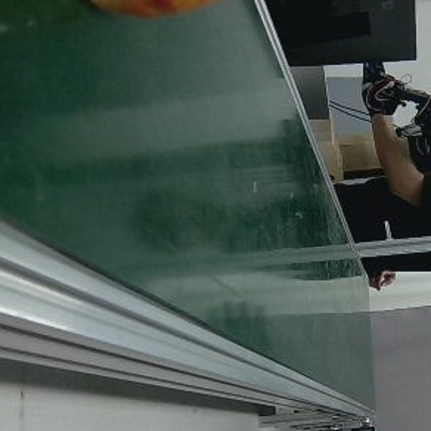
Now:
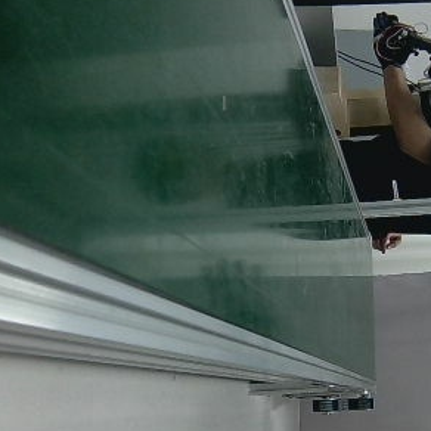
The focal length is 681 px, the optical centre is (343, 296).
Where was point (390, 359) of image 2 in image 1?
[389, 390]
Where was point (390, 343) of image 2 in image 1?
[388, 374]
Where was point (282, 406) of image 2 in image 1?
out of view
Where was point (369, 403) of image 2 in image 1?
out of view
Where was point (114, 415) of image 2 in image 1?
out of view
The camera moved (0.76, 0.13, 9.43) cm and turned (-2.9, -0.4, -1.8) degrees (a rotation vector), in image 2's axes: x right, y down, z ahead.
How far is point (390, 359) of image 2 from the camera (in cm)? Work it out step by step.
Match in image 1: (389, 390)
Lens distortion: small
Without the rotation = (389, 390) rotated by (2.9, 0.4, 1.8) degrees = (391, 357)
Shift in y = 357 - 359 = -2 px, too small to triangulate
Depth: about 154.4 cm
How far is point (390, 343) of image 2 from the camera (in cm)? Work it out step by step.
Match in image 1: (388, 374)
Lens distortion: small
Without the rotation = (388, 374) rotated by (2.9, 0.4, 1.8) degrees = (391, 341)
Shift in y = 341 - 343 = -2 px, too small to triangulate
Depth: about 154.6 cm
